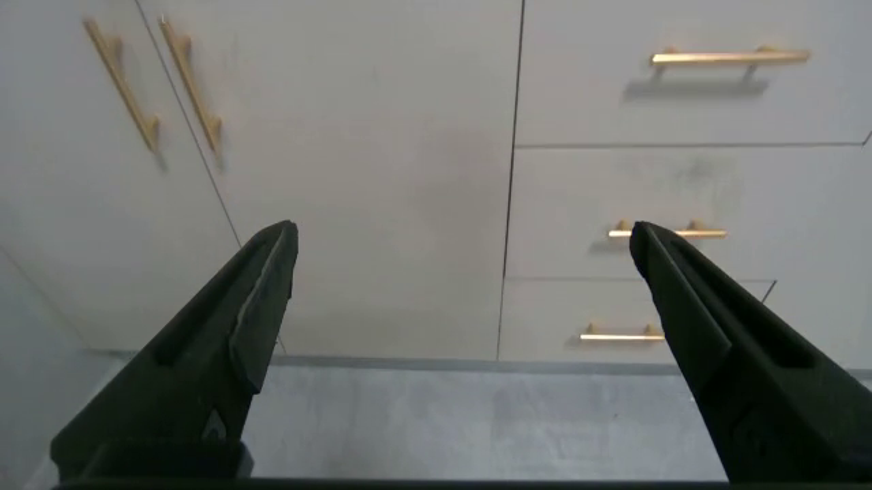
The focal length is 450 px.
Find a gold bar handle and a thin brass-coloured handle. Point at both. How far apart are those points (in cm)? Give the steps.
Gold bar handle: at (701, 232), depth ≈ 52.5 cm
Thin brass-coloured handle: at (767, 55), depth ≈ 39.9 cm
Offset across the image ≈ 15.7 cm
Depth offset = 52.5 - 39.9 = 12.6 cm
Straight-line distance = √(offset across the image² + depth offset²) = √(15.7² + 12.6²) = 20.1 cm
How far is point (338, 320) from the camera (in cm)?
69.3
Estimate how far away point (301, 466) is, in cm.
73.7
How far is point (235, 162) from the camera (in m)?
0.523
